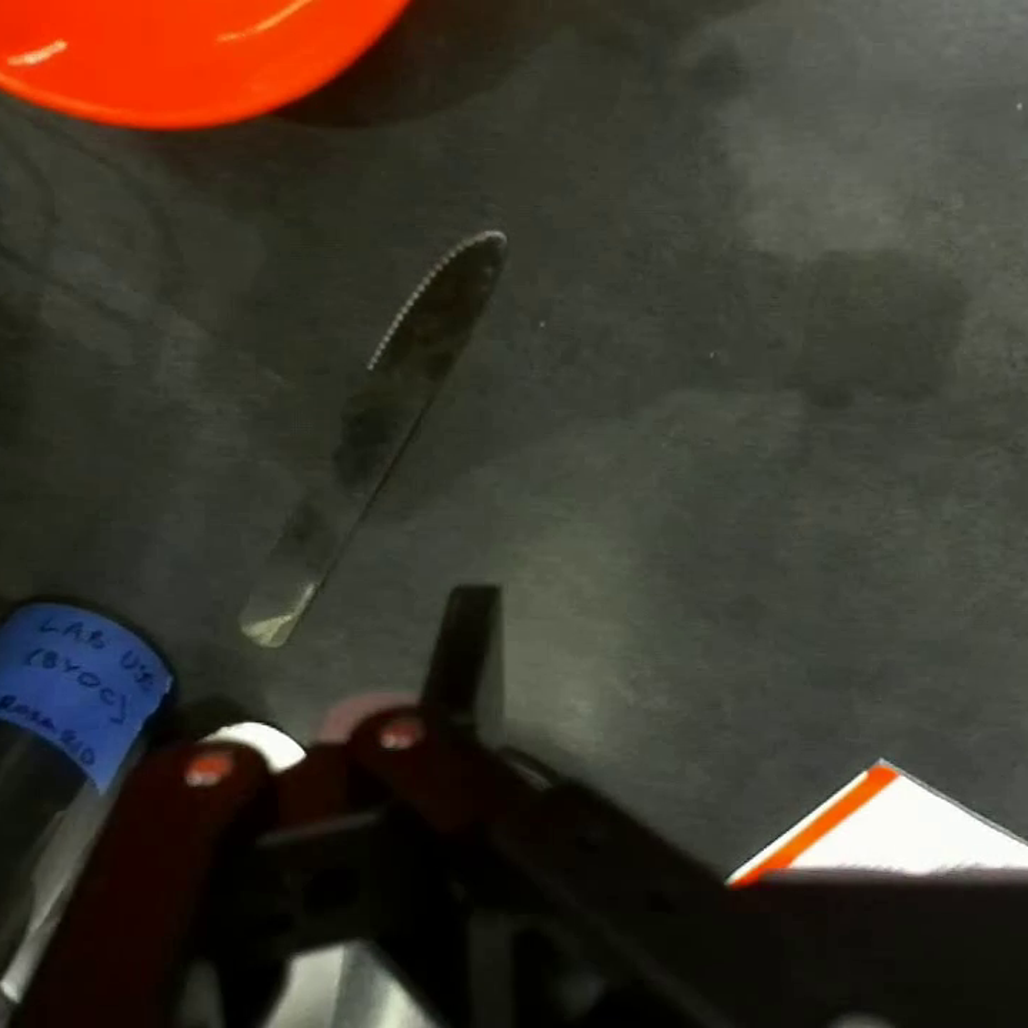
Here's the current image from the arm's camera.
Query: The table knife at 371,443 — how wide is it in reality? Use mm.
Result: 19 mm
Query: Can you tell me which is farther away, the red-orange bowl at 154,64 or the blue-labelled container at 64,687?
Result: the blue-labelled container
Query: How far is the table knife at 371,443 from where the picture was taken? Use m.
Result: 0.285 m
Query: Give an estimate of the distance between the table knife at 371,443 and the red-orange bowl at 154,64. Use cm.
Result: 11.2 cm
